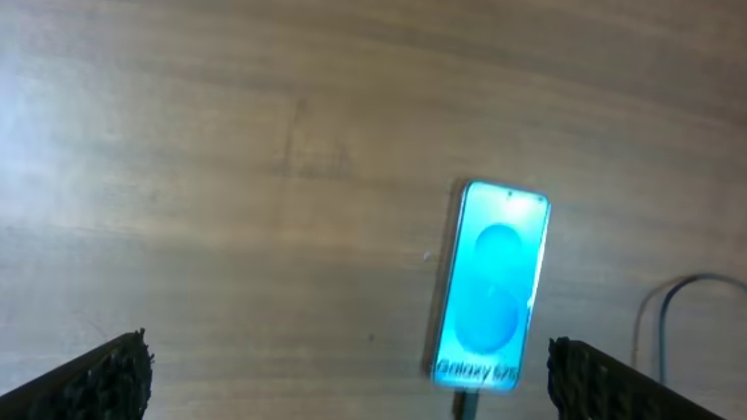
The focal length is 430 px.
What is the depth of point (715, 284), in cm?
37.6
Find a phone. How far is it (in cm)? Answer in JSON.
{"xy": [492, 261], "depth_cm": 30.9}
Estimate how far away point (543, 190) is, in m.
0.328
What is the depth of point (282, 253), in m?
0.279
